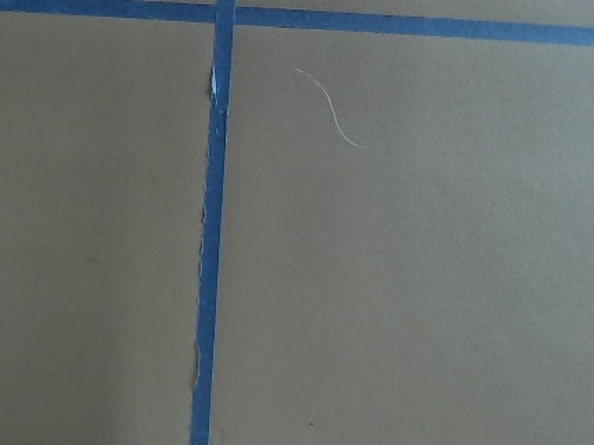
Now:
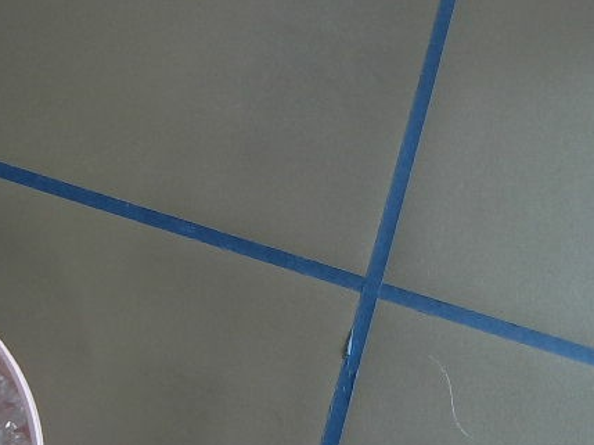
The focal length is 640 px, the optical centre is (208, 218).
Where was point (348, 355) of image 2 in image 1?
[214, 94]
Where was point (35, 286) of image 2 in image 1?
out of view
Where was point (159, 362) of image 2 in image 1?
[13, 153]
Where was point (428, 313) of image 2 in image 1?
[292, 28]
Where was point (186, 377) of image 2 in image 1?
[46, 162]
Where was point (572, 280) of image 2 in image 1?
out of view
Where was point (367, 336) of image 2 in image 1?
[231, 68]
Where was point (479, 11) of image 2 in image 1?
out of view
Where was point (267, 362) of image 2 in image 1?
[129, 124]
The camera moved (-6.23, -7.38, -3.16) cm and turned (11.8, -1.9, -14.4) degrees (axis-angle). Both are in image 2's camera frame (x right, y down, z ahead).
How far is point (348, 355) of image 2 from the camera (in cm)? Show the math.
In image 1: (214, 94)
Lens distortion: small
Corrected for the turn = (214, 94) rotated by (-11.8, 1.9, 14.4) degrees = (249, 234)
Shift in y = 234 - 355 = -121 px
Pixels from centre = 234 - 218 = 16 px
Depth = (focal length * move down - pixels from centre * move ahead) / shift = (640 * (-7.38) - 16 * (-3.16)) / (-121) = (-4723.2 - (-50.56)) / (-121) = -4672.64 / (-121) = 38.6 cm
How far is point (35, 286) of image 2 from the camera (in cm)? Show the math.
In image 1: out of view, so can't triangulate
Depth by eye ~ 39.6 cm
